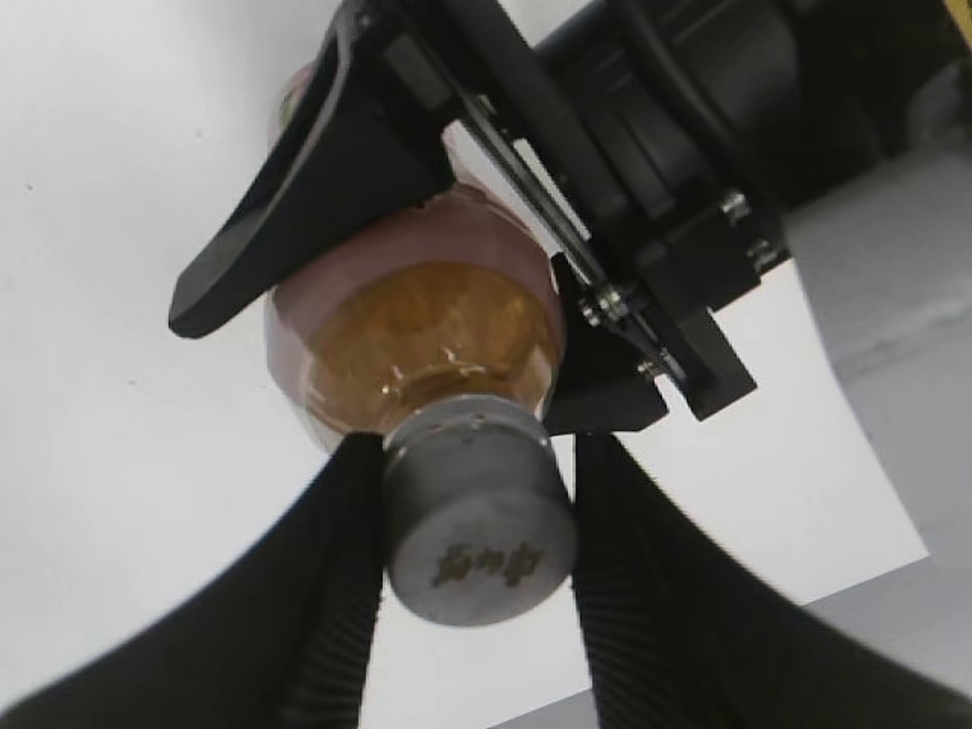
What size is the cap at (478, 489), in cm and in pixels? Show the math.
Real size ≈ 3.4 cm
Endpoints: (473, 397), (486, 624)
Size in the image = sqrt((486 - 473)^2 + (624 - 397)^2) = 227 px
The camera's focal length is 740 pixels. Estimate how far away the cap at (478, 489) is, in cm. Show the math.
Depth = focal length * real size / size in the image = 740 * 3.4 / 227 = 11.1 cm
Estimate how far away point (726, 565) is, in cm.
8.1
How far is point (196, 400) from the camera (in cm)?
32.2
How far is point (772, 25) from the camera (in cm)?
11.4
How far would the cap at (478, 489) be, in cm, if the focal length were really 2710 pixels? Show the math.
Depth = focal length * real size / size in the image = 2710 * 3.4 / 227 = 40.6 cm
